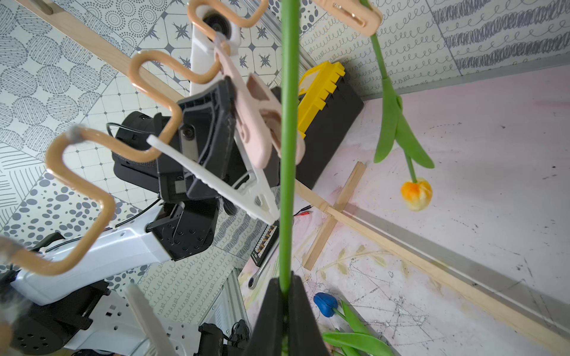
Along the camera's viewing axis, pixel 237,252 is 74.4cm out.
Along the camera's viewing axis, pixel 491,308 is 20.3cm out.
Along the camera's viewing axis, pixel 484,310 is 23.5cm out.
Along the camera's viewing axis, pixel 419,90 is 50.2cm out.
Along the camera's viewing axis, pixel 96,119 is 52.3cm out.
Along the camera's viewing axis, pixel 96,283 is 32.4cm out.
